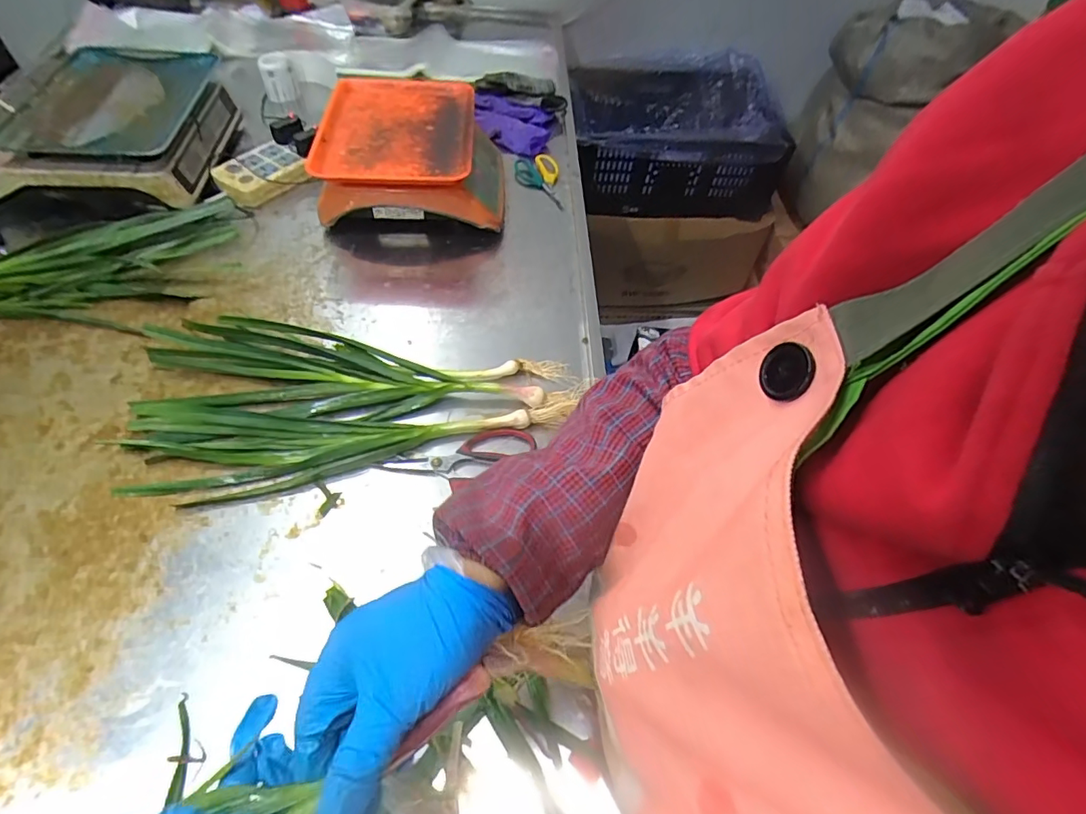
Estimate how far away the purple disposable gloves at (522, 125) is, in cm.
106.8
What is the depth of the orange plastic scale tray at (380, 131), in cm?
82.3
